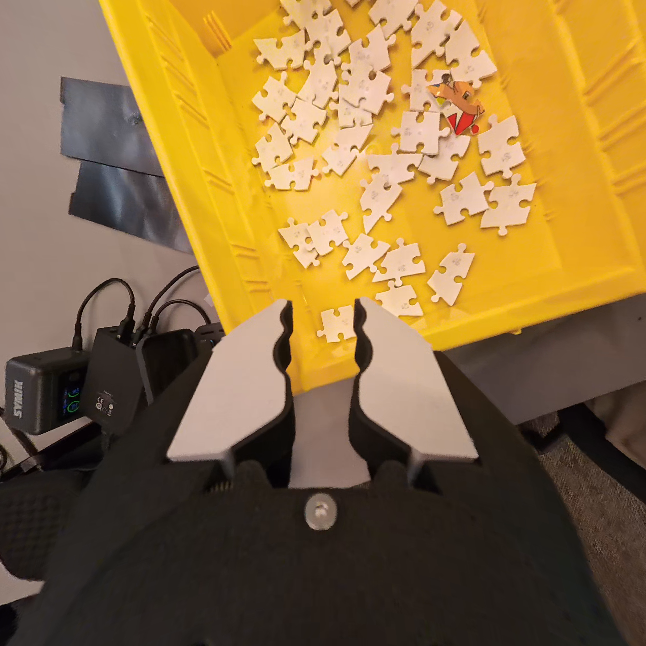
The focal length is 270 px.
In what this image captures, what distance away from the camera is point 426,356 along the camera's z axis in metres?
0.090

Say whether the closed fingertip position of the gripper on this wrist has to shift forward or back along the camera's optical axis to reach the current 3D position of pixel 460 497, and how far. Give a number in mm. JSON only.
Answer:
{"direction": "back", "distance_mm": 88}

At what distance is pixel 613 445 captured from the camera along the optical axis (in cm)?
32.0

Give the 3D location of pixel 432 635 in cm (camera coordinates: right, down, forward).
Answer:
(1.5, 4.2, 3.7)

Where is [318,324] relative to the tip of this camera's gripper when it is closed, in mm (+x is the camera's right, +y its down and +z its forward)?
(-4, 11, 91)

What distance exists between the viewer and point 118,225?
11.20 inches

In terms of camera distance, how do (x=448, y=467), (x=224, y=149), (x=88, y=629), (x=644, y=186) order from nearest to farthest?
1. (x=88, y=629)
2. (x=448, y=467)
3. (x=644, y=186)
4. (x=224, y=149)

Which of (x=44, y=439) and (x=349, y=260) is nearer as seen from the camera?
(x=349, y=260)

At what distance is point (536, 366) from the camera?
0.661ft

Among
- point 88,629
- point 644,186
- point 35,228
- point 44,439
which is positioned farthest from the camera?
point 44,439

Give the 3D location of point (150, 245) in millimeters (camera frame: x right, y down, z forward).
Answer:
(-178, -80, 280)

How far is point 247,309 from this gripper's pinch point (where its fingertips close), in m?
0.048

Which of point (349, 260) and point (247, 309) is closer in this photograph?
point (247, 309)

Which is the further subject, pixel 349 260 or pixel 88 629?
pixel 349 260

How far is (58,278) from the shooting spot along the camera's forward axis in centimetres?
31.1

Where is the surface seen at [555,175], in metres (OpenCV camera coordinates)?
(0.144, -0.091, 0.168)

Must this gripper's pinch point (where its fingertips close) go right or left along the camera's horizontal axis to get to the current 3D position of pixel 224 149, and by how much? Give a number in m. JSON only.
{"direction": "left", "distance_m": 0.070}

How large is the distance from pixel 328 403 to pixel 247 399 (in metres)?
0.177

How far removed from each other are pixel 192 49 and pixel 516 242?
0.271 m

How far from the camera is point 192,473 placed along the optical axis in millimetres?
58

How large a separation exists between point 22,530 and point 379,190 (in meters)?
0.561

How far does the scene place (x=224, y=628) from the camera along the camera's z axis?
0.037 m

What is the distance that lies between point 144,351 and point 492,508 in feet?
0.688

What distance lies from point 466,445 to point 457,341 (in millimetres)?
107

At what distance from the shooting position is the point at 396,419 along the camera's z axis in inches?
2.74

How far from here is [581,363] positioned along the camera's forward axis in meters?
0.194

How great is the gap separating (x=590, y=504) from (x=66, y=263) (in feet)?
4.569
